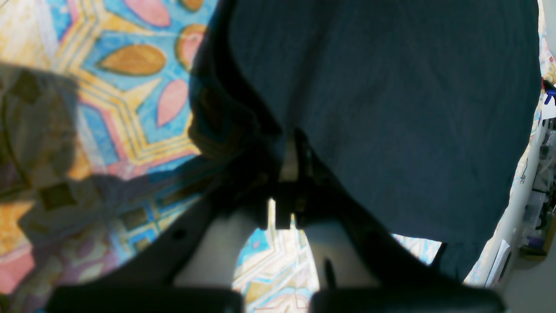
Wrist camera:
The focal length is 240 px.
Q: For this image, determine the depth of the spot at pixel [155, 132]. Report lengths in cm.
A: about 8.9 cm
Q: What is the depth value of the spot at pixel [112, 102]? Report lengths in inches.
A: about 3.1 in
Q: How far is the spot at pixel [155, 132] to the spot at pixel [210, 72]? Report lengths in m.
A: about 0.032 m
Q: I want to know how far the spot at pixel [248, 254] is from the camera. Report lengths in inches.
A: about 5.1 in
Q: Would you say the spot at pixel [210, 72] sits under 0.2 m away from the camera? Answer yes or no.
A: yes
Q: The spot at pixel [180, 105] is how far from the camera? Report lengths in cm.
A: about 9.2 cm
